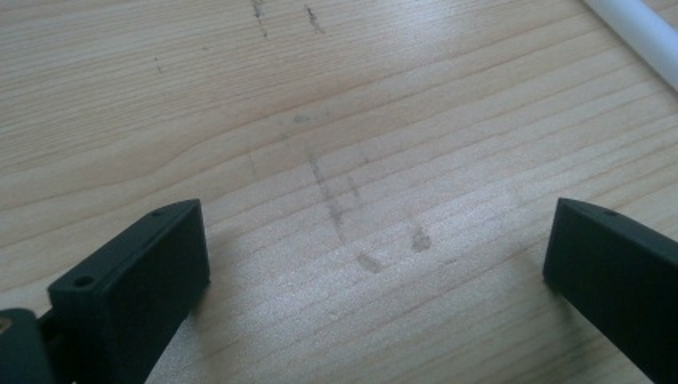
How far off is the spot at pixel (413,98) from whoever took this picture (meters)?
0.126 meters from the camera.
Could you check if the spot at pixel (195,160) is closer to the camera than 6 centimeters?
nope
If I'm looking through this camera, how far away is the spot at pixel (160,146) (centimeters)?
I'd say 11.9 centimeters.
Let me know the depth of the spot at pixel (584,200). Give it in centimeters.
That's 11.0 centimeters.
